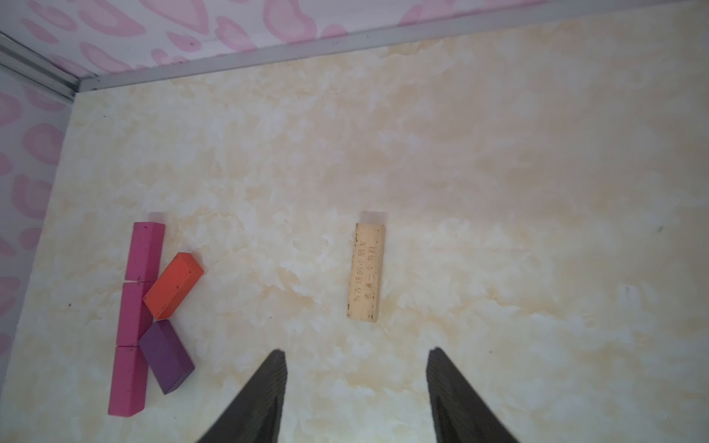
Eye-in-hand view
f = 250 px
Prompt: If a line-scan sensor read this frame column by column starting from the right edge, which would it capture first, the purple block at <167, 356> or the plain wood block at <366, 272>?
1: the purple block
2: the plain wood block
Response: 2

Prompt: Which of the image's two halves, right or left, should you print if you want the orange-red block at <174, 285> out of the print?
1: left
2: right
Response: 2

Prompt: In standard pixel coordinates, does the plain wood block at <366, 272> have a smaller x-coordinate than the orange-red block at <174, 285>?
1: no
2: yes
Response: 1

